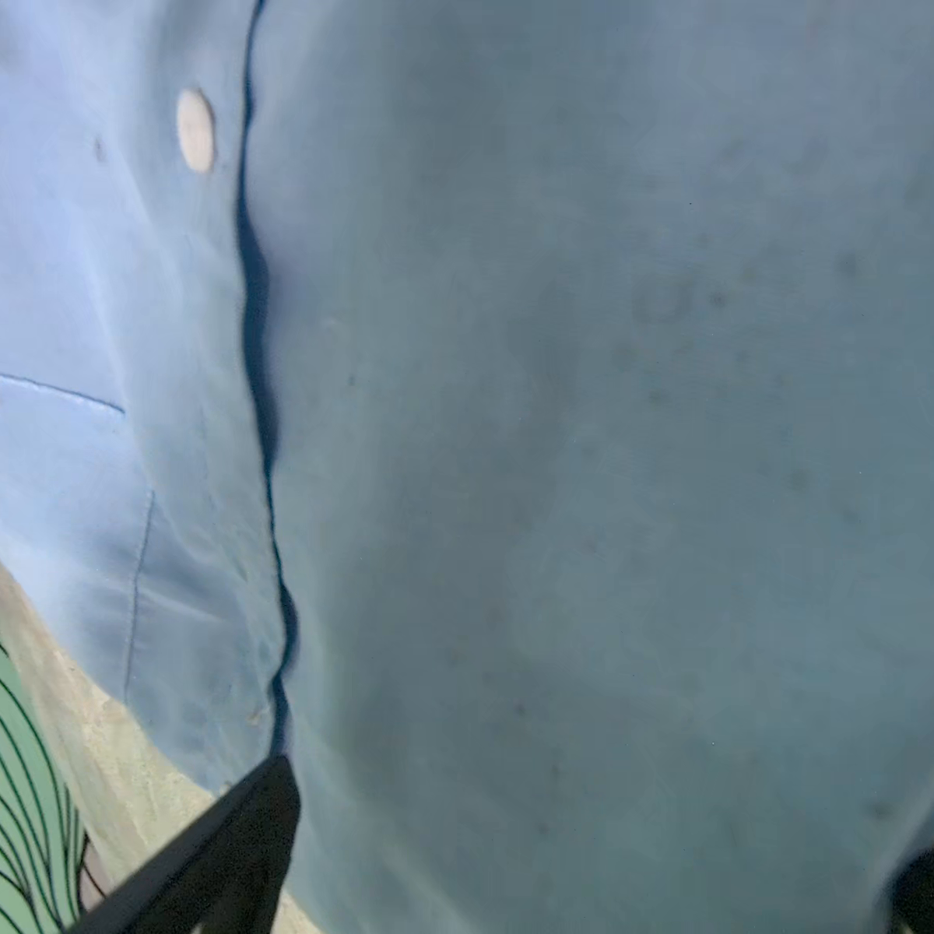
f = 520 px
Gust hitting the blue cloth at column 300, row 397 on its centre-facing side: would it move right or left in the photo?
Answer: left
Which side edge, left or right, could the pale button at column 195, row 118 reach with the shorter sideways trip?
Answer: left
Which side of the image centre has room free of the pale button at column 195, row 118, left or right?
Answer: right
